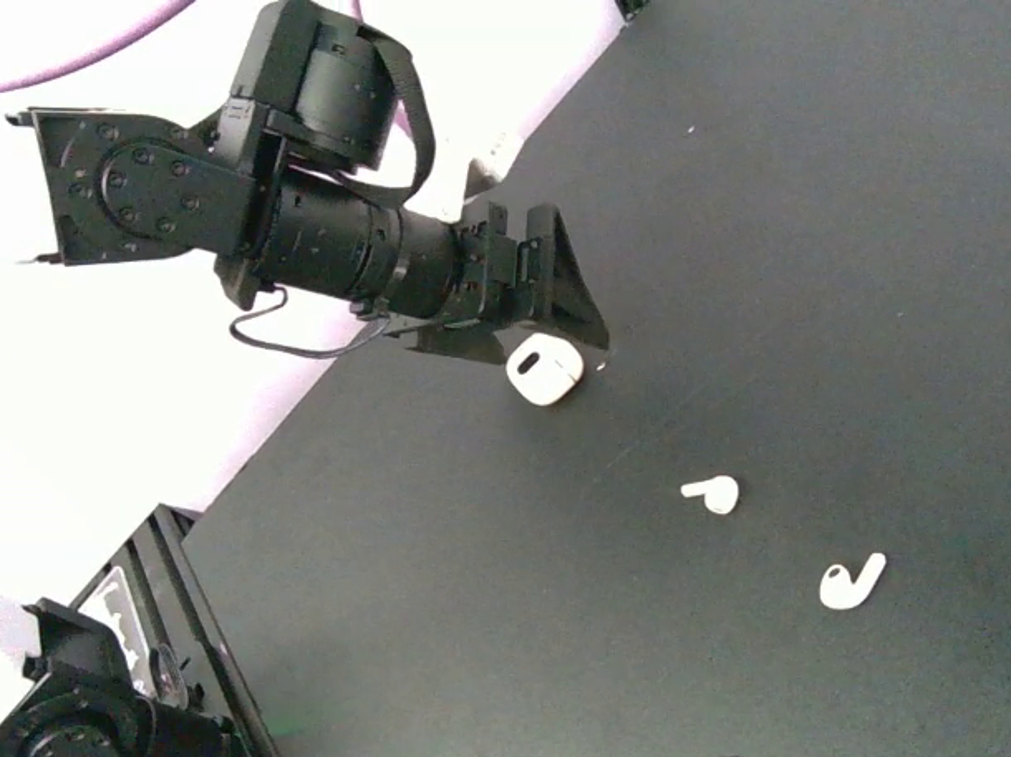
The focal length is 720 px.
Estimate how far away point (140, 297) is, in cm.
60.6
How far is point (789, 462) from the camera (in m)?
0.355
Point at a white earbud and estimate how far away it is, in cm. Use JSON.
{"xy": [844, 592], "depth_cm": 30.5}
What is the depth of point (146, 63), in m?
0.552
